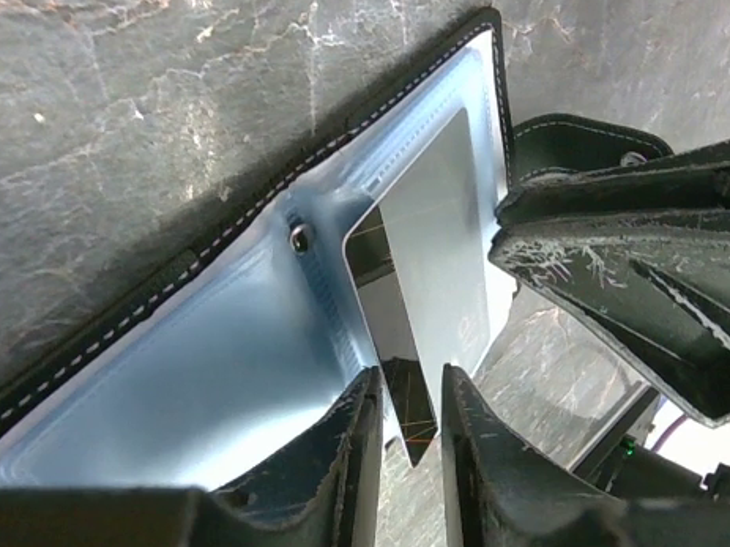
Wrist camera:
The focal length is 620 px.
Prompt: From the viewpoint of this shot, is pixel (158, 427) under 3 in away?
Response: No.

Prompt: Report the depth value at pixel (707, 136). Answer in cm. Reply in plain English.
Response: In this image, the depth of pixel (707, 136) is roughly 36.9 cm.

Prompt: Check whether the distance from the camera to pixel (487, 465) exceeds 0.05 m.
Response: Yes.

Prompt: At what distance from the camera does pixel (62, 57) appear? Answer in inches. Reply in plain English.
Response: The estimated depth of pixel (62, 57) from the camera is 3.6 in.

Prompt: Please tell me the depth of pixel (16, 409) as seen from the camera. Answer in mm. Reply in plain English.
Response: Measured from the camera, pixel (16, 409) is 99 mm away.

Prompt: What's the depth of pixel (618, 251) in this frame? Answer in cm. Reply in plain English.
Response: The camera is separated from pixel (618, 251) by 15.0 cm.

